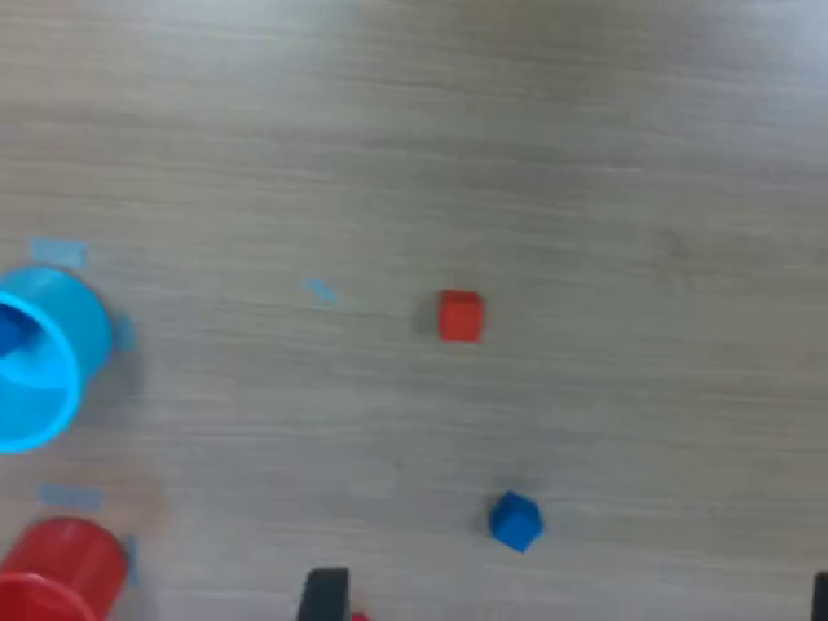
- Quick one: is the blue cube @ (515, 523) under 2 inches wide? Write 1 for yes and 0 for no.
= 1
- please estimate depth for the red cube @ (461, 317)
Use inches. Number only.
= 18.8
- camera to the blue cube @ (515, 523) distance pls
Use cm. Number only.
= 53.1
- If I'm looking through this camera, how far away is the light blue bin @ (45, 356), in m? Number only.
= 0.504
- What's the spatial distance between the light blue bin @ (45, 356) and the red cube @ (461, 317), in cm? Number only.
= 26.3
